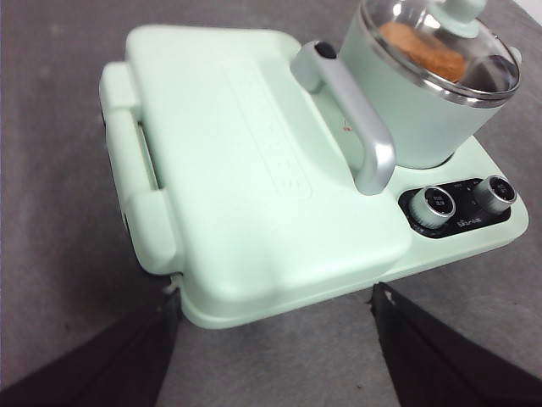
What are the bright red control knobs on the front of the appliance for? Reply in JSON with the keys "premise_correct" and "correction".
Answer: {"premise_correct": false, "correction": "The control knobs are silver and black, not bright red; they look like they adjust the appliance's settings."}
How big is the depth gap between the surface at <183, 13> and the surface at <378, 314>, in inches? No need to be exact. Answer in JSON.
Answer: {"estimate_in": 15}
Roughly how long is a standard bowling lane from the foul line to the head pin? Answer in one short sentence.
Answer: It is 60 feet long, or about 18.3 metres.
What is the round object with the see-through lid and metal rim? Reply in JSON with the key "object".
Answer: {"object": "cooking pot"}
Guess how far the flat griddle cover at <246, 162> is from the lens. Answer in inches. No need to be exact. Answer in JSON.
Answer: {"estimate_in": 11}
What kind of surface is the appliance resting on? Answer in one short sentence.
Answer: It is resting on a plain, dark grey-brown surface.
